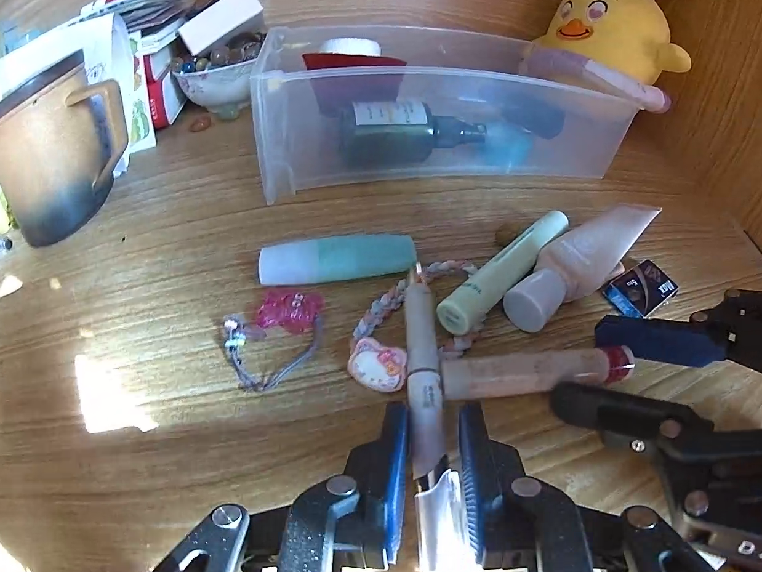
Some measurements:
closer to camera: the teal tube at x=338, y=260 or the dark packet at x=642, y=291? the teal tube
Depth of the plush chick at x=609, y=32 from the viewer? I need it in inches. 10.2 inches
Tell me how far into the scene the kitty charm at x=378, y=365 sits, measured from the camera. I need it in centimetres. 13.4 centimetres
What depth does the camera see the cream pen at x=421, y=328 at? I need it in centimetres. 13.8 centimetres
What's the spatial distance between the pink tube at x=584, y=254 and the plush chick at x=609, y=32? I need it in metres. 0.275 metres
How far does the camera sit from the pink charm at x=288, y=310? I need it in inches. 5.9 inches
